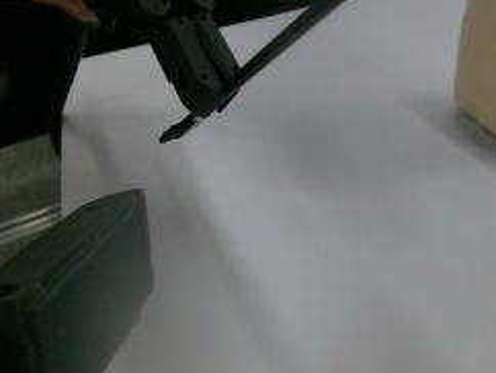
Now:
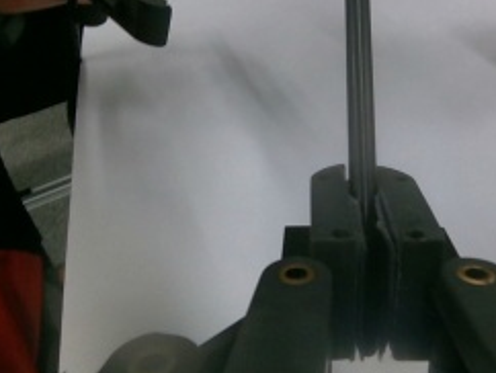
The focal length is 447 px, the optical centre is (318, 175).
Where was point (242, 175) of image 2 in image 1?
[224, 224]
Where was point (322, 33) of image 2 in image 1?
[289, 97]
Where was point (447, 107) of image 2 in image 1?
[398, 166]
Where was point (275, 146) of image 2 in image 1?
[252, 199]
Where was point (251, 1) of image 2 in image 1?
hidden
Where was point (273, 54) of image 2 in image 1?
[246, 115]
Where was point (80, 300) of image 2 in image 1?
hidden
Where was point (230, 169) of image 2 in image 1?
[213, 219]
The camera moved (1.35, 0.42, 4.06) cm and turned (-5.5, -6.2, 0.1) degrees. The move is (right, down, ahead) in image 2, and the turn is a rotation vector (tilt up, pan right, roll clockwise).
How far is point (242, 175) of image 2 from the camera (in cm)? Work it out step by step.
Match in image 1: (224, 224)
Lens distortion: small
Corrected for the turn = (224, 224) rotated by (5.5, 6.2, -0.1) degrees = (274, 181)
Parallax in x = 274 - 242 = 32 px
Pixels from centre = 274 - 318 = -44 px
Depth = (focal length * move right - pixels from centre * move ahead) / parallax = (447 * 1.35 - (-44) * 4.06) / 32 = (603.45 - (-178.64)) / 32 = 782.09 / 32 = 24.4 cm
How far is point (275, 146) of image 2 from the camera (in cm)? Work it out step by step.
Match in image 1: (252, 199)
Lens distortion: small
Corrected for the turn = (252, 199) rotated by (5.5, 6.2, -0.1) degrees = (301, 156)
Parallax in x = 301 - 275 = 26 px
Pixels from centre = 301 - 318 = -17 px
Depth = (focal length * move right - pixels from centre * move ahead) / parallax = (447 * 1.35 - (-17) * 4.06) / 26 = (603.45 - (-69.02)) / 26 = 672.47 / 26 = 25.9 cm
